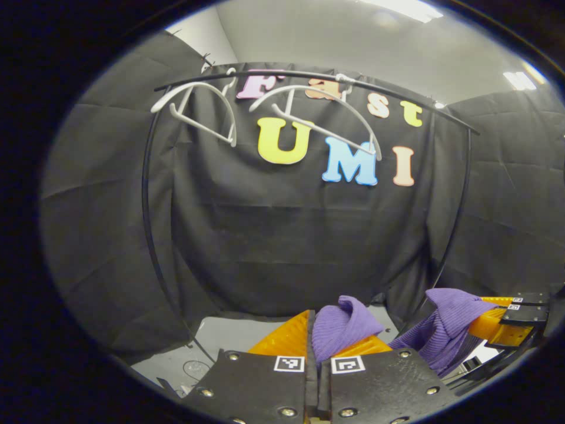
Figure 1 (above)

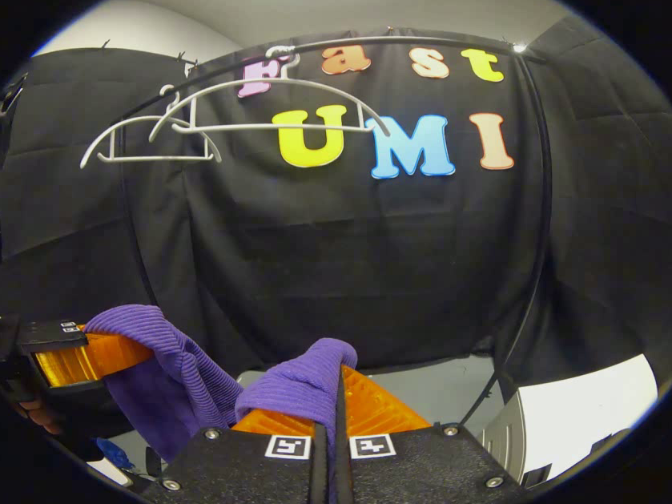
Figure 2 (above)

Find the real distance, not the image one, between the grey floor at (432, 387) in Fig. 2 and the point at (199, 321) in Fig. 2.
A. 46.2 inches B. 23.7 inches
A
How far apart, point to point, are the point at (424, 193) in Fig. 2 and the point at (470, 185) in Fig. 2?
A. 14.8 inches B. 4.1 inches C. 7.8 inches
C
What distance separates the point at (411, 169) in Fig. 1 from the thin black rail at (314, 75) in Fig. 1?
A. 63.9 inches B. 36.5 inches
B
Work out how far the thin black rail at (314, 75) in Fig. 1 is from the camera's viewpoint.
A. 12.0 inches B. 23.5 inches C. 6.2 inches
A
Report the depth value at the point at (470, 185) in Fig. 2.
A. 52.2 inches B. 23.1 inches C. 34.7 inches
C
